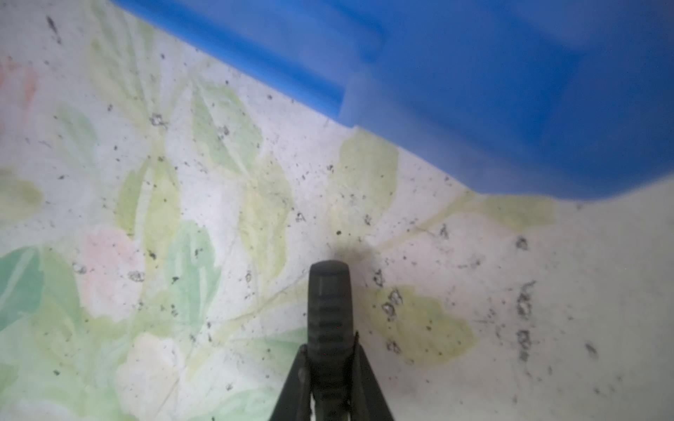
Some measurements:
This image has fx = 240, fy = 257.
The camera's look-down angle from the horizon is 84°.
